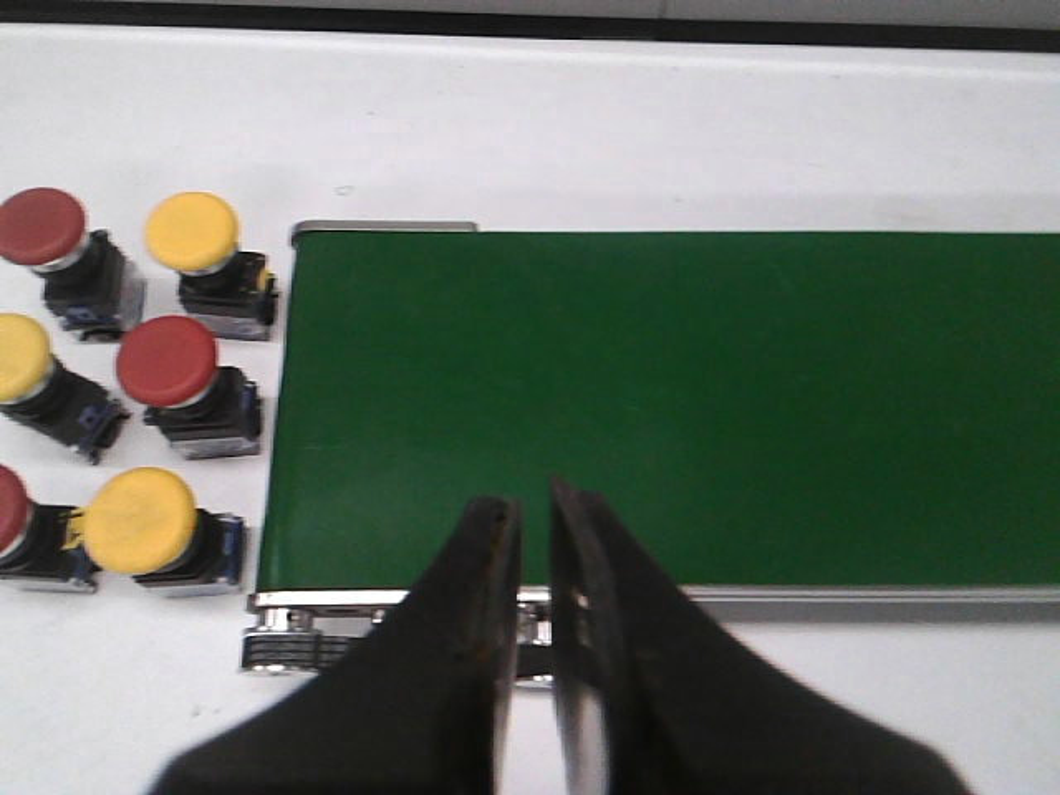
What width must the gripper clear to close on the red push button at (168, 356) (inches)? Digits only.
1.4
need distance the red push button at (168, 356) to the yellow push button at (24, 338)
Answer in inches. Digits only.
2.2
